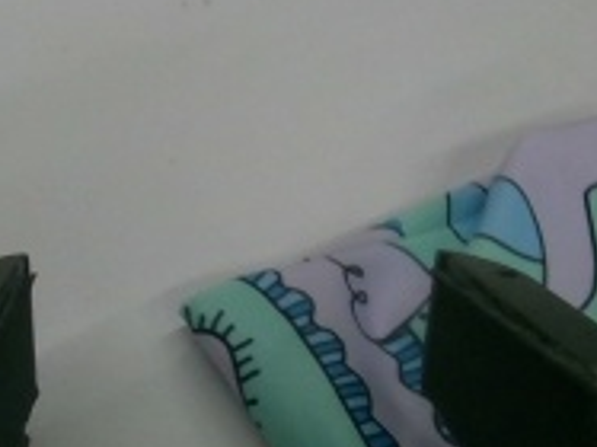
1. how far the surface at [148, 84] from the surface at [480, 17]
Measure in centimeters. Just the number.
9.5
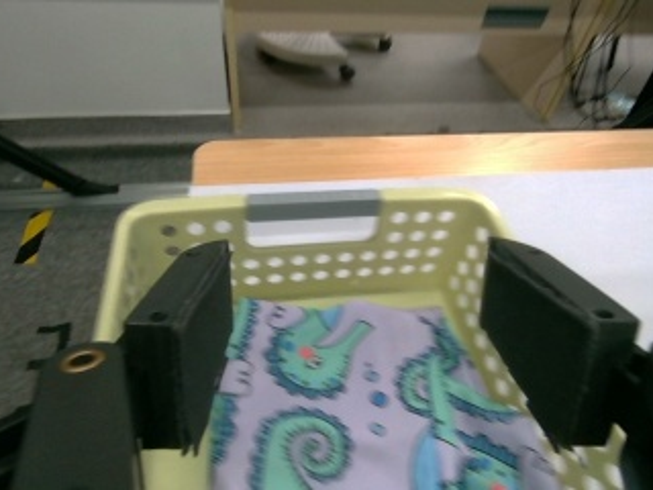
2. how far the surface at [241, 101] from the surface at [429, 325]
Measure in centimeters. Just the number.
149.5
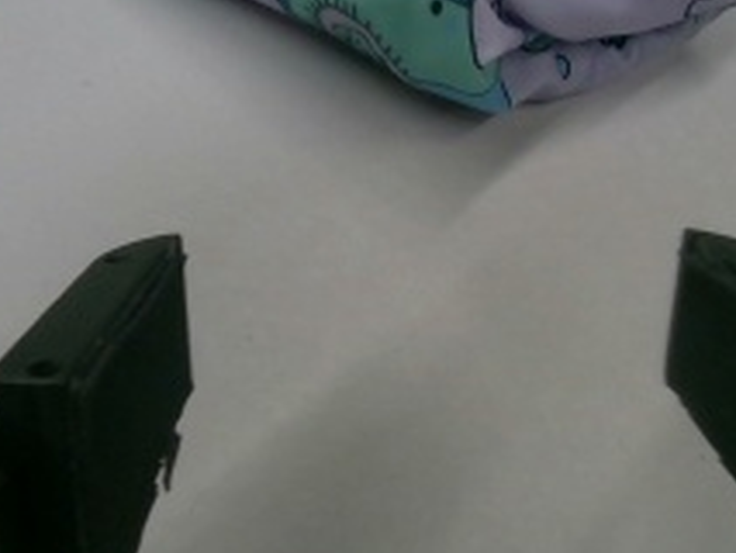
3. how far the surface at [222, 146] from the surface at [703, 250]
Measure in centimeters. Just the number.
11.6
